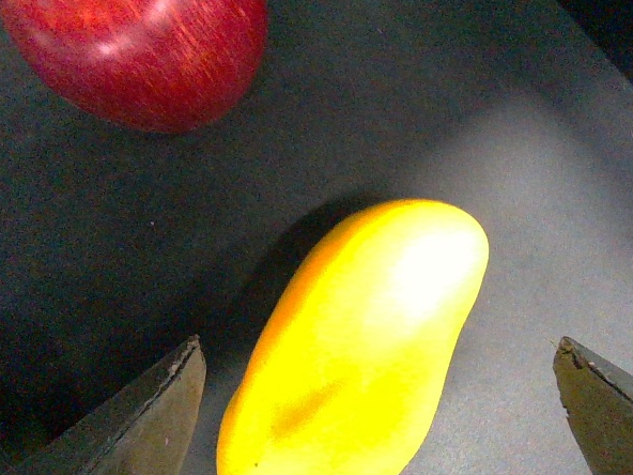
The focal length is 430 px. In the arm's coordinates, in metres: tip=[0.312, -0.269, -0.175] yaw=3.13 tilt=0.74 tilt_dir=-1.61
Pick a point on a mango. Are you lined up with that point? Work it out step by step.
Mango: at (332, 408)
Going straight down, the gripper lands at: (362, 347)
Gap right in the image: about -0.008 m
Gap up in the image: about -0.016 m
Image right, in the arm's axes = (cos(yaw), sin(yaw)) = (cos(3.13), sin(3.13)) = (-1.000, 0.012)
Image up, in the arm's axes = (-sin(yaw), cos(yaw)) = (-0.012, -1.000)
Move = gap right * image right + gap up * image up = -0.008 * (-1.000, 0.012) + (-0.016) * (-0.012, -1.000) = (0.008, 0.016) m
Target = tip + move = (0.312, -0.269) + (0.008, 0.016) = (0.320, -0.253) m
Length of the move = sqrt(0.008^2 + 0.016^2) = 0.018 m
Lined up (within 0.02 m)? 0.018 < 0.02, so yes
